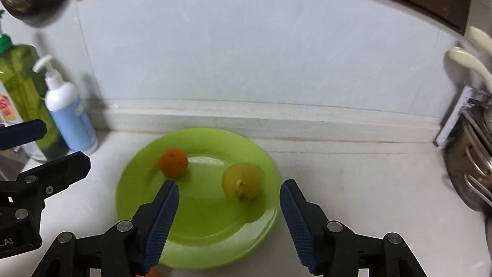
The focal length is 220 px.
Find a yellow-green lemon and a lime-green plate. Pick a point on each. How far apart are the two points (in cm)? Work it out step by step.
Yellow-green lemon: at (241, 182), depth ≈ 24.4 cm
Lime-green plate: at (197, 249), depth ≈ 21.4 cm
Offset in the image plane ≈ 8.9 cm
Depth offset = 24.4 − 21.4 = 3.0 cm
Straight-line distance = √(offset in the image plane² + depth offset²) = √(8.9² + 3.0²) = 9.4 cm
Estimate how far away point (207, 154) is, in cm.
33.2
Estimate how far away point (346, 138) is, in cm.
35.2
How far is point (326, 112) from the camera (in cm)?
33.8
